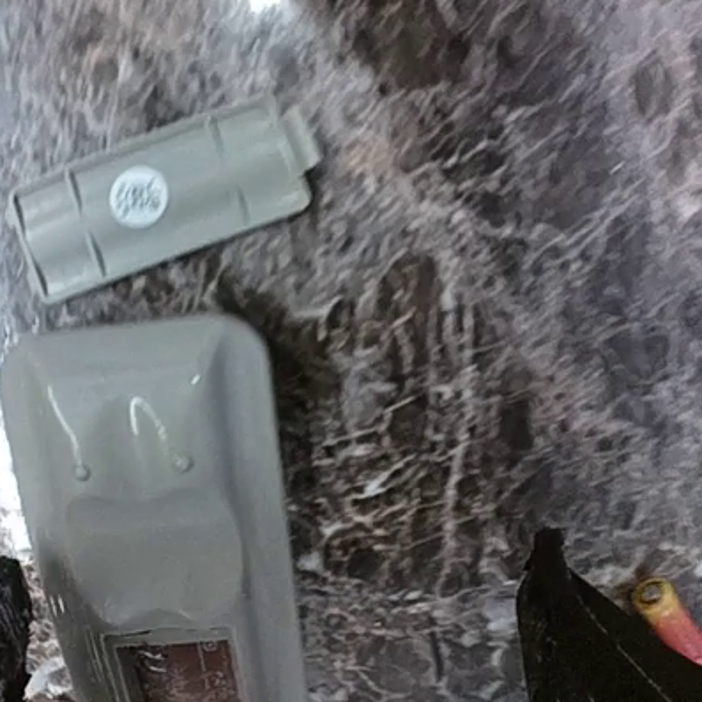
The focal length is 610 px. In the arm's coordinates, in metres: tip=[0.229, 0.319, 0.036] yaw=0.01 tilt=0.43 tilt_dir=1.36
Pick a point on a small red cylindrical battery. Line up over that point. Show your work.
Small red cylindrical battery: pixel (669, 621)
Spot straight below the gripper: (270, 579)
Gap right in the picture ~ 0.106 m
Gap up in the picture ~ -0.036 m
Picture right, in the arm's axes = (cos(yaw), sin(yaw)) = (cos(0.01), sin(0.01)) = (1.000, 0.010)
Picture up, in the arm's axes = (-sin(yaw), cos(yaw)) = (-0.010, 1.000)
Move = gap right * picture right + gap up * picture up = 0.106 * (1.000, 0.010) + (-0.036) * (-0.010, 1.000) = (0.106, -0.035) m
Target = tip + move = (0.229, 0.319) + (0.106, -0.035) = (0.335, 0.284) m
Distance to move = sqrt(0.106**2 + (-0.035)**2) = 0.112 m
Lined up already (within 0.02 m)? 0.112 >= 0.02, so no
